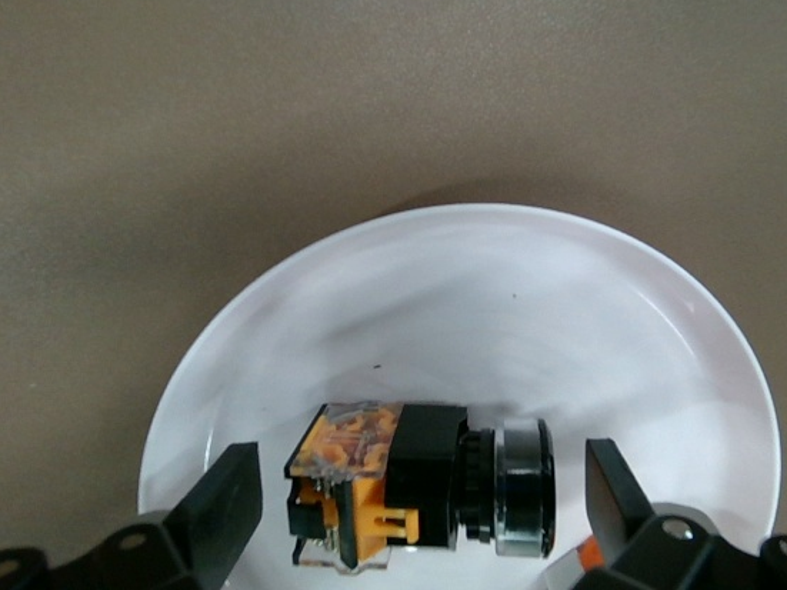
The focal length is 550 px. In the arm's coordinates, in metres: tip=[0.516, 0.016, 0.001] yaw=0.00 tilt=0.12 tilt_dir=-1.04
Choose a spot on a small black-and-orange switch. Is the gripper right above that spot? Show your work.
Small black-and-orange switch: at (413, 482)
Going straight down, the gripper lands at: (422, 450)
Error right in the image ≈ -0.002 m
Error up in the image ≈ 0.009 m (measured in the arm's xy plane; from this camera angle, the point appears below the landing spot)
Image right, in the arm's axes = (cos(yaw), sin(yaw)) = (cos(0.00), sin(0.00)) = (1.000, 0.000)
Image up, in the arm's axes = (-sin(yaw), cos(yaw)) = (0.000, 1.000)
Move = error right × image right + error up × image up = -0.002 × (1.000, 0.000) + 0.009 × (0.000, 1.000) = (-0.002, 0.009) m
New position = tip + move = (0.516, 0.016) + (-0.002, 0.009) = (0.514, 0.025) m
Length of the move = √((-0.002)² + 0.009²) = 0.009 m
Lined up (within 0.02 m)? 0.009 < 0.02, so yes
